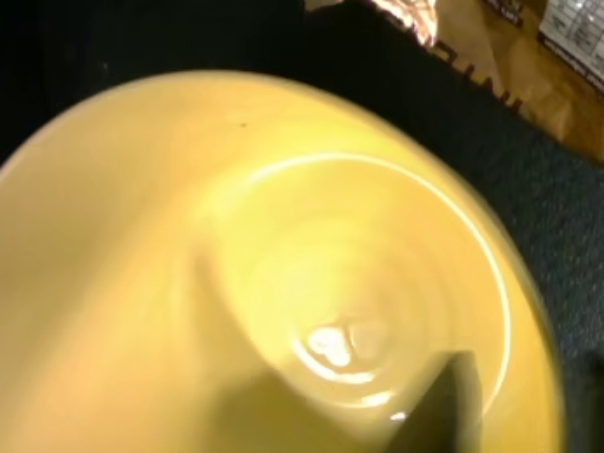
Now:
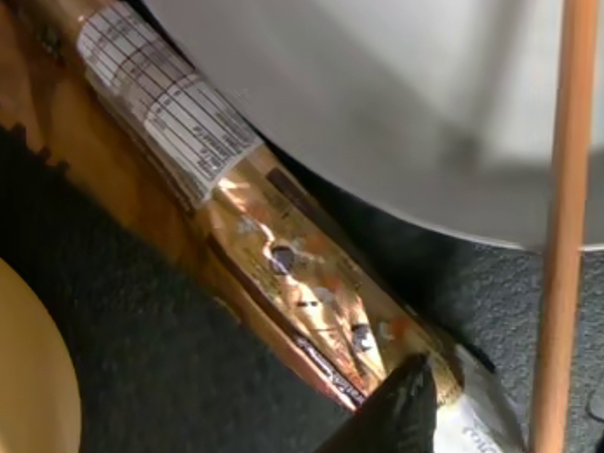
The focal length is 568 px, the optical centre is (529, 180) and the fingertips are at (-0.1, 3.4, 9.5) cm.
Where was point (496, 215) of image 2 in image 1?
out of view
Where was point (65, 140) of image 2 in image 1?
[519, 82]
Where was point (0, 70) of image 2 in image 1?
[473, 42]
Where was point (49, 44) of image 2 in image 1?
[512, 12]
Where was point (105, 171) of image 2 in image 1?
[549, 100]
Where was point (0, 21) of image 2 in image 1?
[472, 8]
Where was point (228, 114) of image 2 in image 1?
out of view
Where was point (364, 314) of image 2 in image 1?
out of view
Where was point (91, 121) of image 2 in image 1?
[538, 63]
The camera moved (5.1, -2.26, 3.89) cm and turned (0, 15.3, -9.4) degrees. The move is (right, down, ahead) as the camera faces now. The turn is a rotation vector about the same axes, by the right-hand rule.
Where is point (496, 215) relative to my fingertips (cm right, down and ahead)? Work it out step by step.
Same point in image 1: out of view, so can't triangulate
Depth ~ 13.0 cm
Right of the camera = (x - centre x) * depth / focal length = (496 - 529) * 13.0 / 568 = -0.8 cm
Down from the camera = (y - centre y) * depth / focal length = (215 - 180) * 13.0 / 568 = 0.8 cm
Offset = (right, down, depth) - fingertips = (-0.8, 0.8, 13.0) - (-0.1, 3.4, 9.5) = (-0.7, -2.6, 3.5) cm
Would closing now pinch that exact spot? no
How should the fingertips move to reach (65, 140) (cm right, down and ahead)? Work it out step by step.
Same point in image 1: (519, 82)
Lens distortion: small
With the camera's turn undone = (519, 82) rotated by (0, -15.3, 9.4) degrees = (381, 65)
Disparity in x = 381 - 65 = 316 px
Pixels from centre = 381 - 529 = -148 px
Depth = (focal length * move right - pixels from centre * move ahead) / disparity = (568 * 5.1 - (-148) * 3.89) / 316 = (2896.8 - (-575.72)) / 316 = 3472.52 / 316 = 11.0 cm
Right of the camera = (x - centre x) * depth / focal length = (65 - 529) * 11.0 / 568 = -9.0 cm
Down from the camera = (y - centre y) * depth / focal length = (140 - 180) * 11.0 / 568 = -0.8 cm
Offset = (right, down, depth) - fingertips = (-9.0, -0.8, 11.0) - (-0.1, 3.4, 9.5) = (-8.9, -4.2, 1.5) cm
Would closing now pinch that exact spot? no
